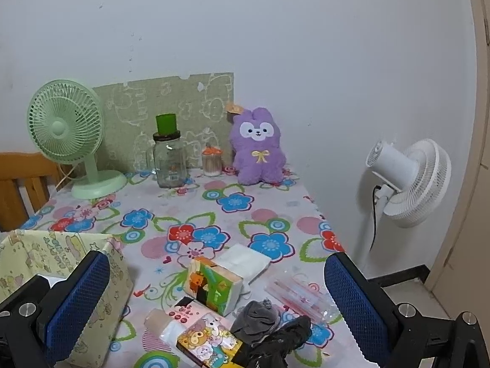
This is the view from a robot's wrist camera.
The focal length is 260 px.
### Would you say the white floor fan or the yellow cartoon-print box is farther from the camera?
white floor fan

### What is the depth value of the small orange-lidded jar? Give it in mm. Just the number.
717

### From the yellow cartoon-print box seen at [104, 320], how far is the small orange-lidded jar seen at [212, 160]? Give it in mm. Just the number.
527

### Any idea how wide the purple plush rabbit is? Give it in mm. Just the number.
128

